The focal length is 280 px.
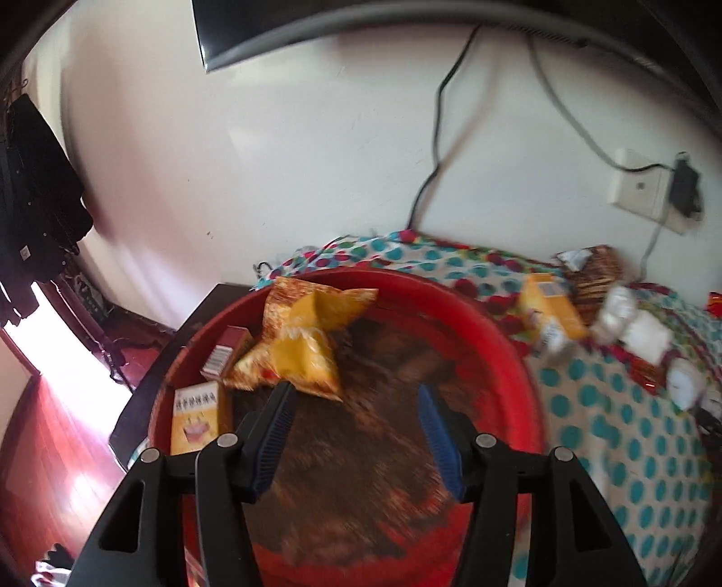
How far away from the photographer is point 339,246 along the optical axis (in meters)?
0.407

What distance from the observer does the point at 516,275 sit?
320 mm

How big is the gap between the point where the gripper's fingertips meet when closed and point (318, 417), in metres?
0.112

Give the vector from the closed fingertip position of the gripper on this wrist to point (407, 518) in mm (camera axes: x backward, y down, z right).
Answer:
(-24, 111, 36)

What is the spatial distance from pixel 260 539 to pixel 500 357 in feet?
0.802

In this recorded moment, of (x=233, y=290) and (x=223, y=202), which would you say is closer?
(x=223, y=202)

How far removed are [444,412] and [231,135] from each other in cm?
49.0

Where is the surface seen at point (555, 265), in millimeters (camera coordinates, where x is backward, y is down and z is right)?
(-328, -69, 293)

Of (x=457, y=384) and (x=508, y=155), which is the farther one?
(x=508, y=155)

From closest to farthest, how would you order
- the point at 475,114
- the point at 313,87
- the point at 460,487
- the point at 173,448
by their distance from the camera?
1. the point at 460,487
2. the point at 173,448
3. the point at 475,114
4. the point at 313,87

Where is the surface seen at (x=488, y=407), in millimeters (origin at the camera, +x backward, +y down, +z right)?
(-206, 81, 112)

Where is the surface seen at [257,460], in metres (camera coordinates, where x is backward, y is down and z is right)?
(-0.067, 0.042, -0.028)

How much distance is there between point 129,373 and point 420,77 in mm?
1569

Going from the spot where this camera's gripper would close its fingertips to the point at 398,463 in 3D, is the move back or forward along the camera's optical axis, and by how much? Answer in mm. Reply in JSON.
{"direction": "forward", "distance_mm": 56}

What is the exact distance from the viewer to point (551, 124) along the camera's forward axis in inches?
8.23

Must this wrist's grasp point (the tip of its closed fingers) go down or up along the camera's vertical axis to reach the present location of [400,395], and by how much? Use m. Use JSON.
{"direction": "down", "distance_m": 0.037}

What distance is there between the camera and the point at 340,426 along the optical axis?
21.5cm

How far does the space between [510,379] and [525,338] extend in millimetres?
76

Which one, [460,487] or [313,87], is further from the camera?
[313,87]

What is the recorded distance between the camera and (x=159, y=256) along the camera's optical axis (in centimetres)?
70.3

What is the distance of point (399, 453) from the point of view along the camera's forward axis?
193mm

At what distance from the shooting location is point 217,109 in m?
0.326

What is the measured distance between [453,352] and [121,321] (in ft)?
6.376

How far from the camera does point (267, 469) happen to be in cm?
7.1

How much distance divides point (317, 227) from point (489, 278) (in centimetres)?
28.4

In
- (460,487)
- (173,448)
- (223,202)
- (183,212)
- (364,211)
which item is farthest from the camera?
(183,212)

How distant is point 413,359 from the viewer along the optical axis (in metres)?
0.253
